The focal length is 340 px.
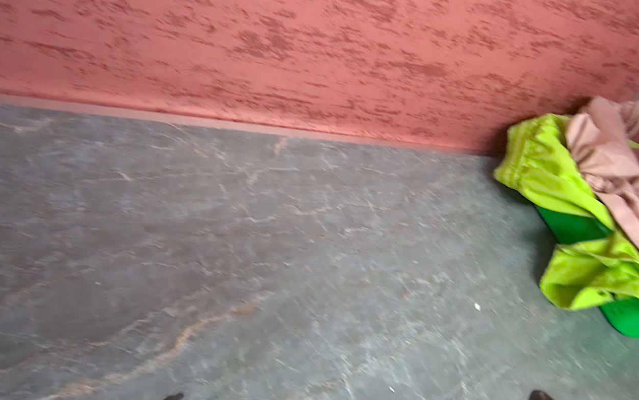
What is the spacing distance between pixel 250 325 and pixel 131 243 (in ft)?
0.471

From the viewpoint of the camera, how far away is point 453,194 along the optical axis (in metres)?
0.560

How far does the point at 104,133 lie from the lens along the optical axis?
1.446ft

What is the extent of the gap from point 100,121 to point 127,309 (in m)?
0.237

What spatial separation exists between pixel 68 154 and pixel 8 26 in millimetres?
136

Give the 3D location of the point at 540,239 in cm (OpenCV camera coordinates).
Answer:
(38.5, 6.5, 55.3)

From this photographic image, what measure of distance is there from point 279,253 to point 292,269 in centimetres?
2.4

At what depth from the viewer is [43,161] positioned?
39.7 cm

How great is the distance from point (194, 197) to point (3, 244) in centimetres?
16.5

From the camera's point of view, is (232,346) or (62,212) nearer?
(232,346)

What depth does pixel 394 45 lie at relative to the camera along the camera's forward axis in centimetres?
48.7

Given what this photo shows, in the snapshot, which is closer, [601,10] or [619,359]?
[619,359]

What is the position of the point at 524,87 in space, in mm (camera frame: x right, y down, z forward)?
(369, -187, 585)

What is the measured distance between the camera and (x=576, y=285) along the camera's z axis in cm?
45.2

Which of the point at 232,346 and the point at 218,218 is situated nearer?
the point at 232,346

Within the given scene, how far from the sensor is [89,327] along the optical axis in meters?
0.310

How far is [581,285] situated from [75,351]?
59.3 cm

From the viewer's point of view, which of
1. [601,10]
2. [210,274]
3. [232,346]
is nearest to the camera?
[232,346]

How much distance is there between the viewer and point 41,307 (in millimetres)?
312

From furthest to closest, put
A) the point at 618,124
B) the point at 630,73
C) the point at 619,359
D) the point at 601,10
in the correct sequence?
1. the point at 630,73
2. the point at 618,124
3. the point at 601,10
4. the point at 619,359

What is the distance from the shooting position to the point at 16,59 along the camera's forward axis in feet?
1.425

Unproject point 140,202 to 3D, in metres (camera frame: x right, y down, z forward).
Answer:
(-0.192, 0.004, 0.397)

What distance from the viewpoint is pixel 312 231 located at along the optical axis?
1.424 feet
